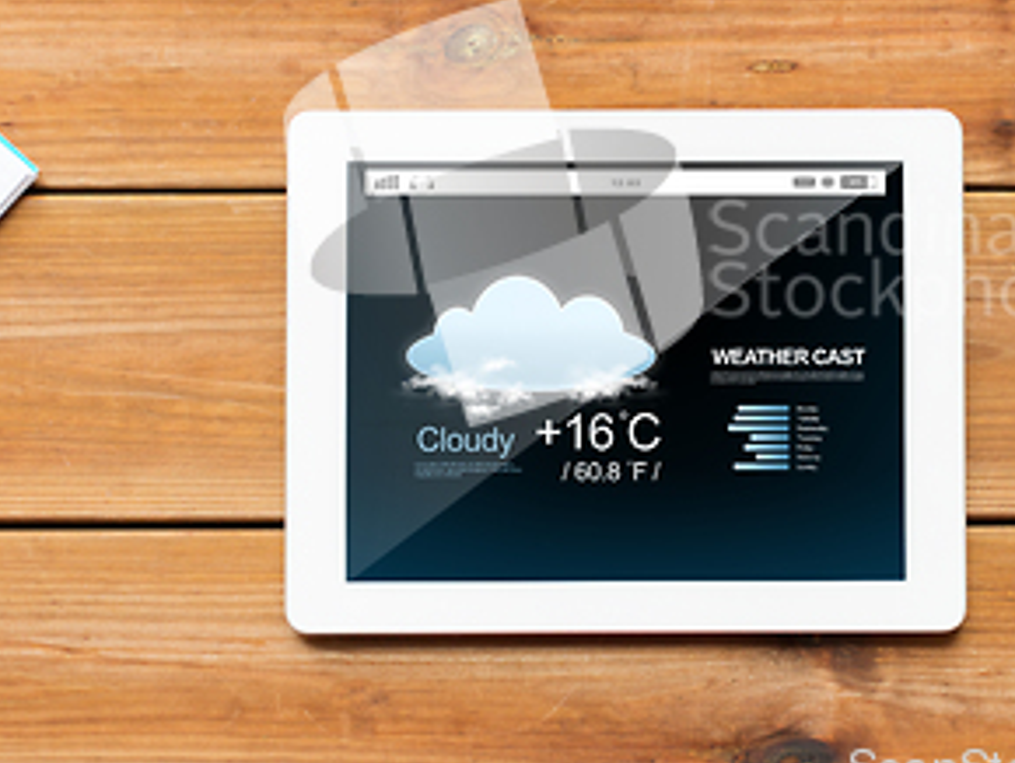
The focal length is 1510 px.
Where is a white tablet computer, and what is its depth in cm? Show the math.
Position in the image: (624, 372)
Opposite edges: (288, 386), (960, 365)
Apparent size = sqrt((960 - 288)^2 + (386 - 365)^2) = 672 px
True size ≈ 24.6 cm
Distance = focal length * true size / apparent size = 1510 * 24.6 / 672 = 55.3 cm
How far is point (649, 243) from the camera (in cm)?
55.4
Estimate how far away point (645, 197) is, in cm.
55.4
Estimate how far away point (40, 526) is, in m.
0.56
